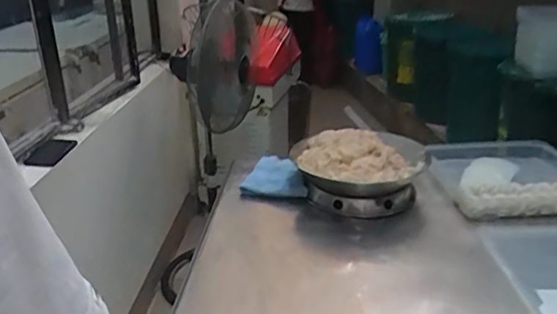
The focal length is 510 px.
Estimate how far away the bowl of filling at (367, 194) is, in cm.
113.4
